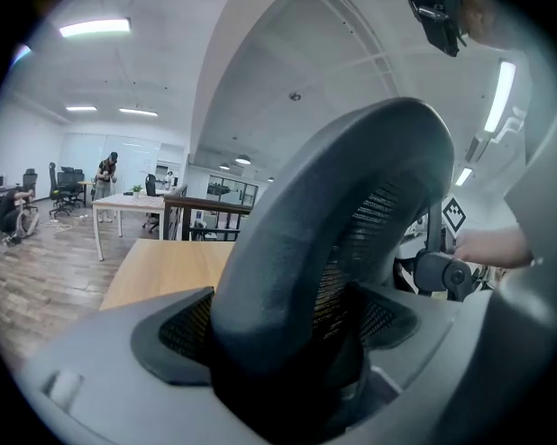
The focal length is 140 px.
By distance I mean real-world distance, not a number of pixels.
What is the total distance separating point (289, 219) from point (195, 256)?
30.53 inches

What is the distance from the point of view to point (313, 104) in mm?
2496

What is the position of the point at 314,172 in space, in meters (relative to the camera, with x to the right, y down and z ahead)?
(0.016, -0.022, 0.057)

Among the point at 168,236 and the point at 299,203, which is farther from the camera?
the point at 168,236

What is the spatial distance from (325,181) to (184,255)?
0.80 m

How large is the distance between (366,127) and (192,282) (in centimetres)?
63.7

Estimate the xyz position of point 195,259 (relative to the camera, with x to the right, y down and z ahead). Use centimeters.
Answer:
(-43.1, 19.3, 62.8)

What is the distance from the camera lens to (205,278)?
0.51m

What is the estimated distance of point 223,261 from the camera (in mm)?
688

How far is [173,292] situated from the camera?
1.252ft

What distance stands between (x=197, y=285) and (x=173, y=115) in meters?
5.47

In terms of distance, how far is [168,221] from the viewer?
0.87m

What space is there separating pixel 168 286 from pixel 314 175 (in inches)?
23.75

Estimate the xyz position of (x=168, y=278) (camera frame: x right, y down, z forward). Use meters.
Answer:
(-0.435, 0.224, 0.433)

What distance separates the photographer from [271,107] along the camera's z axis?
9.462ft

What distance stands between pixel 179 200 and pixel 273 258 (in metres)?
1.09

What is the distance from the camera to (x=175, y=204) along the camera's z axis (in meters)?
0.85

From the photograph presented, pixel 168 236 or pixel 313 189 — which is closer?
pixel 313 189

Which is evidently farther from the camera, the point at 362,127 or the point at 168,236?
the point at 168,236

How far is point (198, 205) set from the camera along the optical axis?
3.085 ft

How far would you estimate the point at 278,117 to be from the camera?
328.3 cm
